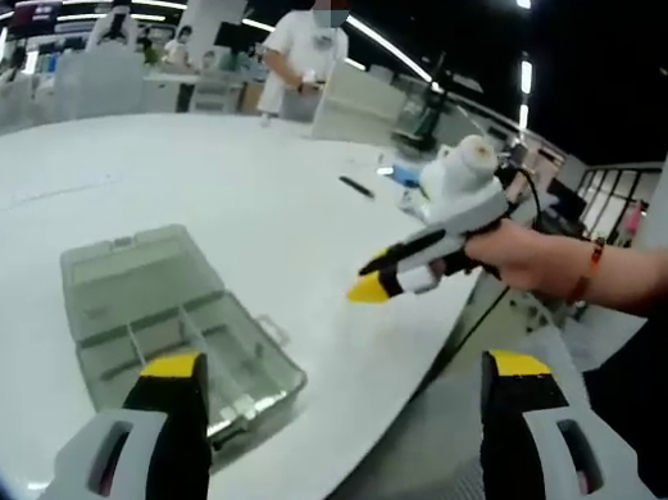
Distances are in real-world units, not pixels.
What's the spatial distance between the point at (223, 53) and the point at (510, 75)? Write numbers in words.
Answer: Four hundred forty-nine centimetres
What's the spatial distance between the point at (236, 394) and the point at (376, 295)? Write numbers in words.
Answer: Sixteen centimetres
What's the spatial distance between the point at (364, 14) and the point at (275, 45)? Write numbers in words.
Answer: Three hundred sixty-two centimetres
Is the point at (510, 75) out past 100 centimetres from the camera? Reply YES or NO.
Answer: YES
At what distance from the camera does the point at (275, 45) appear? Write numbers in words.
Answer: One hundred twelve centimetres
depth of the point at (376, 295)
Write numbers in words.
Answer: Twenty-seven centimetres
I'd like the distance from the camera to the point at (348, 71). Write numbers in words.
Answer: Ninety-eight centimetres
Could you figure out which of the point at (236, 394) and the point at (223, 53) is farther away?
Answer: The point at (223, 53)
